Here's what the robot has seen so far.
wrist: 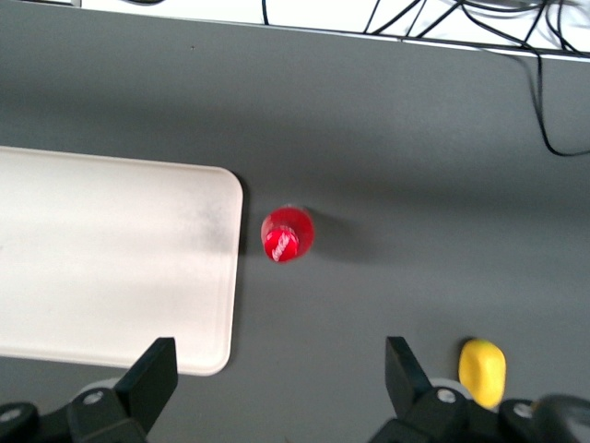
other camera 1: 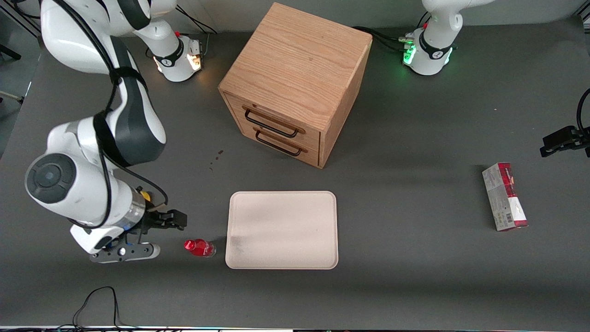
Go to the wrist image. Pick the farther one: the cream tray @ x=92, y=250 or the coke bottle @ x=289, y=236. cream tray
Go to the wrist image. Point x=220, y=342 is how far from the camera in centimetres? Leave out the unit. 46.4
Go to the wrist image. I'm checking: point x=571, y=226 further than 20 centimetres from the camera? Yes
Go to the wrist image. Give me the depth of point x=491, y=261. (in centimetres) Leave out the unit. 45.9
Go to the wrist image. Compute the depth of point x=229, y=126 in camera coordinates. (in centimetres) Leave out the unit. 44.5
